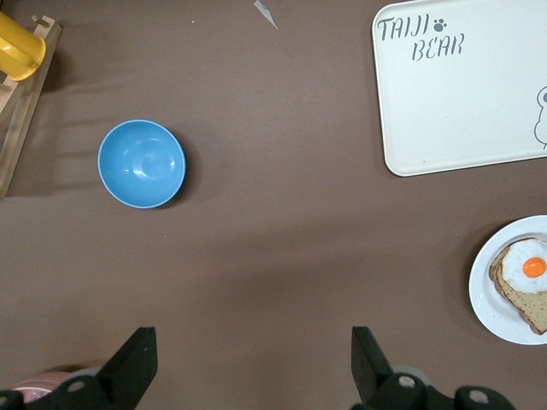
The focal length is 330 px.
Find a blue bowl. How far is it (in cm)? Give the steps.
Position in the image: (141, 162)
Opposite edges: (109, 132), (173, 195)
Span in the image = √((173 − 109)² + (195 − 132)²) = 90 px
Actual span ≈ 13.7 cm
Distance from the camera = focal length × actual span / span in the image = 330 × 13.7 / 90 = 50.2 cm
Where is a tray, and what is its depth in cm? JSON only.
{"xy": [462, 63], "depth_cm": 51.7}
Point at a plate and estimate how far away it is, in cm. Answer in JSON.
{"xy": [497, 313], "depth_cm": 55.5}
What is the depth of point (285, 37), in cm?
52.0
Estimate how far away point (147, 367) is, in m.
0.141
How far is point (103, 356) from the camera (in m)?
0.607
